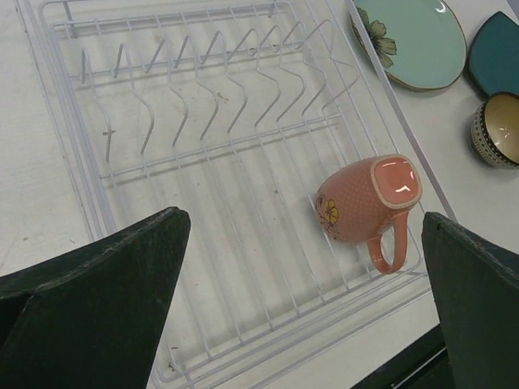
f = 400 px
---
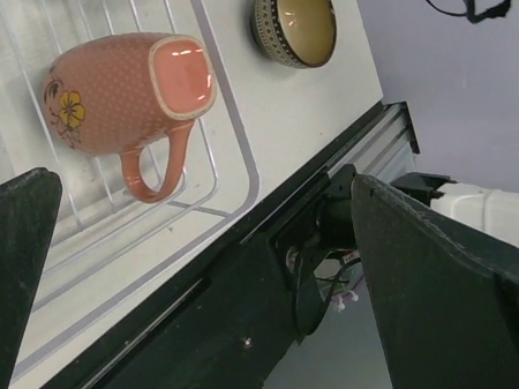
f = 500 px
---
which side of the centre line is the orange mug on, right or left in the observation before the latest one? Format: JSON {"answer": "right"}
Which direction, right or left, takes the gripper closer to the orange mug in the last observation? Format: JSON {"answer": "left"}
